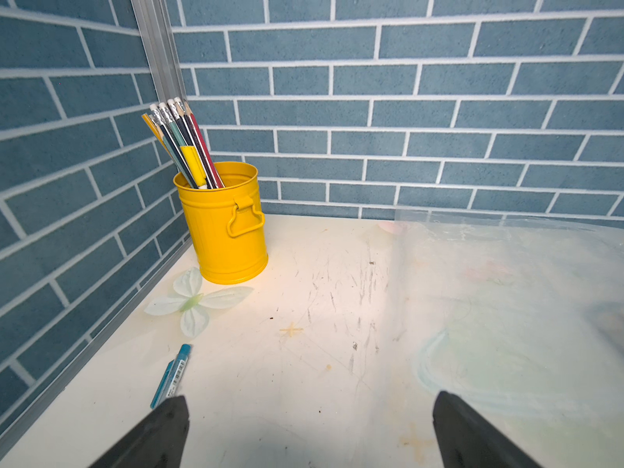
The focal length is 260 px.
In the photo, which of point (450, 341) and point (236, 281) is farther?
point (236, 281)

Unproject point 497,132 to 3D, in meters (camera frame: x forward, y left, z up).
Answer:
(0.404, -0.278, 0.141)

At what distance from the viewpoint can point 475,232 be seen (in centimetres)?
42.6

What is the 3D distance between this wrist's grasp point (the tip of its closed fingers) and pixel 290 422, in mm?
132

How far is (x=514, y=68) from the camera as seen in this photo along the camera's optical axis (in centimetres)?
36.8

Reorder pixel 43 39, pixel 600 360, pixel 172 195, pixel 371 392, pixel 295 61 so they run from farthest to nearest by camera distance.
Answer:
pixel 172 195
pixel 295 61
pixel 43 39
pixel 600 360
pixel 371 392

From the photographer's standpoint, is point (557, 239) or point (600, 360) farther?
point (557, 239)

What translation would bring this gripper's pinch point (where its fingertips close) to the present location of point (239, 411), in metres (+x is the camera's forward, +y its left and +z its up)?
(0.111, 0.058, -0.078)

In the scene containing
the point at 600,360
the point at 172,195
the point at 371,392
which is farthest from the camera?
the point at 172,195

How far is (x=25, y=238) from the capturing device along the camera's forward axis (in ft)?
0.800

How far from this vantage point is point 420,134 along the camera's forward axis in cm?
42.2

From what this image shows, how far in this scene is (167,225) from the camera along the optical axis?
1.459 feet

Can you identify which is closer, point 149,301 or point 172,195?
point 149,301

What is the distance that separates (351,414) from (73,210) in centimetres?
34.5

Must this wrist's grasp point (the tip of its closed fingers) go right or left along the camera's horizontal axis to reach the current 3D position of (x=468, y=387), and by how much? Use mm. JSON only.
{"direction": "right", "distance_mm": 133}

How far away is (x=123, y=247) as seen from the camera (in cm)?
35.5

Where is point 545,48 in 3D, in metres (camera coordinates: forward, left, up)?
(0.354, -0.299, 0.222)

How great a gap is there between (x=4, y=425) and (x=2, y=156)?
8.96 inches

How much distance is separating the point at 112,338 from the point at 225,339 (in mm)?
119

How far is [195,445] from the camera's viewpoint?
0.183 metres

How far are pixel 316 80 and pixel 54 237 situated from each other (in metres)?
0.379

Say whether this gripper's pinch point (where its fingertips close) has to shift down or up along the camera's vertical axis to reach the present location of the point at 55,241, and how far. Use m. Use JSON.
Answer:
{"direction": "up", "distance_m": 0.049}

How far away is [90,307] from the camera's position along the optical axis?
30.9 centimetres

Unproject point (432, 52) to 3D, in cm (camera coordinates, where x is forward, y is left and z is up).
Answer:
(37.4, -16.4, 23.0)

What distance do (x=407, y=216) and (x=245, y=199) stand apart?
0.301m

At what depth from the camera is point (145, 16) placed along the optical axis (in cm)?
38.1

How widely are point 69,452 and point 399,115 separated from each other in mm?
506
